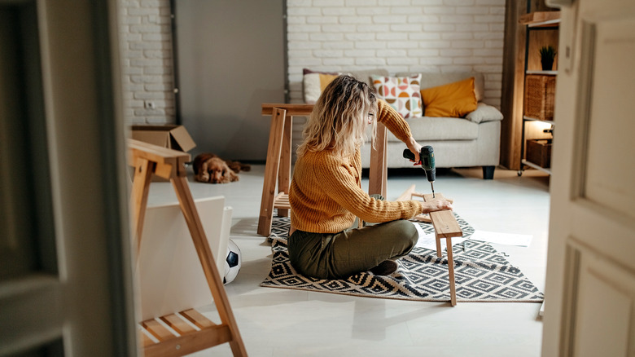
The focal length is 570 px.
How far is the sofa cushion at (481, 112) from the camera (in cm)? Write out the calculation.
Endpoints: (465, 118), (501, 113)
Actual span ≈ 31.3 cm
Span in pixels = √((501 − 465)² + (118 − 113)²) = 36 px
Distance = focal length × actual span / span in pixels = 570 × 31.3 / 36 = 495.6 cm
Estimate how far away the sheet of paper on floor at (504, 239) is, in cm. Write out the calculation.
Endpoints: (470, 235), (531, 241)
Actual span ≈ 34.6 cm
Span in pixels = √((531 − 470)² + (241 − 235)²) = 61 px
Distance = focal length × actual span / span in pixels = 570 × 34.6 / 61 = 323.3 cm
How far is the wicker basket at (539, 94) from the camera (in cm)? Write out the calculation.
Endpoints: (539, 74), (539, 119)
Actual span ≈ 36.9 cm
Span in pixels = 119 − 74 = 45 px
Distance = focal length × actual span / span in pixels = 570 × 36.9 / 45 = 467.4 cm
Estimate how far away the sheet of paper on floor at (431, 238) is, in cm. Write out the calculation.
Endpoints: (417, 230), (464, 240)
Actual span ≈ 26.8 cm
Span in pixels = √((464 − 417)² + (240 − 230)²) = 48 px
Distance = focal length × actual span / span in pixels = 570 × 26.8 / 48 = 318.2 cm
